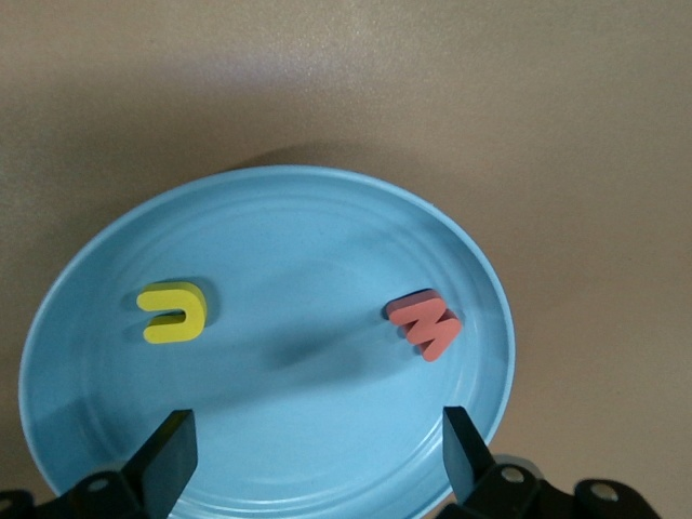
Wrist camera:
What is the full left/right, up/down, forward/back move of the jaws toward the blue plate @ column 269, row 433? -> Left 2.7cm, down 2.8cm and forward 3.5cm
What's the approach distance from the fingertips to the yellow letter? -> 0.6cm
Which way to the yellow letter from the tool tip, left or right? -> Left
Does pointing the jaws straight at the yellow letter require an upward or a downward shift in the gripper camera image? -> Up
